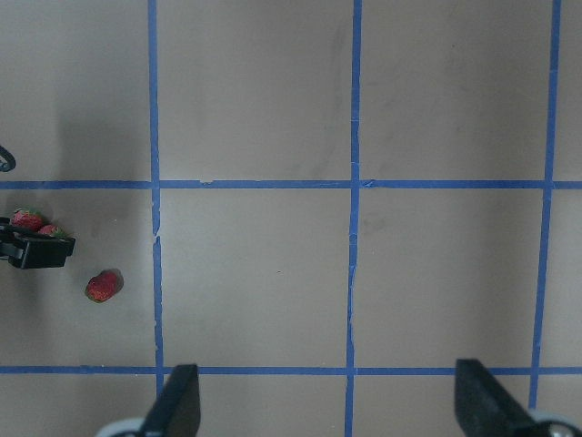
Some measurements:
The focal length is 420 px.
Give me the depth of the spot at pixel (451, 328). Roughly 536mm.
Depth of the spot at pixel (36, 107) from the viewer? Roughly 507mm.
How far is the spot at pixel (520, 365) from me, looking through this camera? Roughly 541mm.
For this image, determine the depth of the spot at pixel (15, 392). Roughly 544mm.
how far away is the spot at pixel (124, 326) from the camera in this shot Roughly 535mm.
what depth is the spot at pixel (111, 221) at Roughly 521mm.
Looking at this photo, what's the depth of the spot at pixel (459, 139)? Roughly 511mm.
Can you measure the spot at pixel (124, 326) to the spot at pixel (36, 107)? Roughly 288mm.
